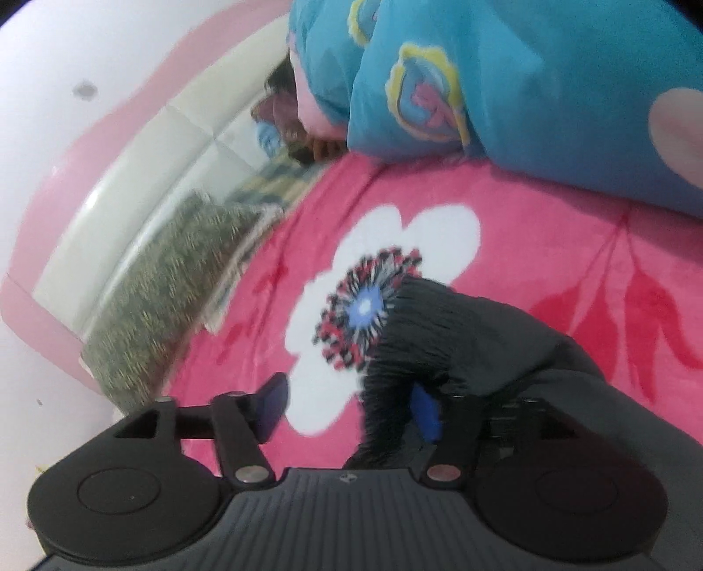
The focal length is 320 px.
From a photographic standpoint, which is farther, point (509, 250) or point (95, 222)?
point (95, 222)

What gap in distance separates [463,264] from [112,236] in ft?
2.564

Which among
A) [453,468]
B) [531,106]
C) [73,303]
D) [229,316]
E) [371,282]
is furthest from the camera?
[73,303]

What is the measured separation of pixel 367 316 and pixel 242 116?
767 mm

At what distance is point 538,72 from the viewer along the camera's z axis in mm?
129

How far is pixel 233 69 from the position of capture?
0.726 meters

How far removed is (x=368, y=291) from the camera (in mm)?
310

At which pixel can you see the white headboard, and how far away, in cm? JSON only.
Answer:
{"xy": [154, 176], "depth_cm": 67.5}

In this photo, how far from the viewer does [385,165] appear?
41.7 cm

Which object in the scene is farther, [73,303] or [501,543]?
[73,303]

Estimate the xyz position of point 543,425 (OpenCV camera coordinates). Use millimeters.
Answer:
(54, 34, 76)

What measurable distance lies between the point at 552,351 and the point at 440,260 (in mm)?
173

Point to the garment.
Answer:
(483, 343)

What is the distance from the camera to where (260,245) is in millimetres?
574

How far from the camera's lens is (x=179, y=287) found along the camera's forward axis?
0.518 m

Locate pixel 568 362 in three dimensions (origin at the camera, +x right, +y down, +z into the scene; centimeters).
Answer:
(8.2, 2.2, 10.3)

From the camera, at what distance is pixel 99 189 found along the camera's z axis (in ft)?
1.994

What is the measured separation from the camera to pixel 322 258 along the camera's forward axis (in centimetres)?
40.4

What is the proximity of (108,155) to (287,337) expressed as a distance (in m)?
0.730
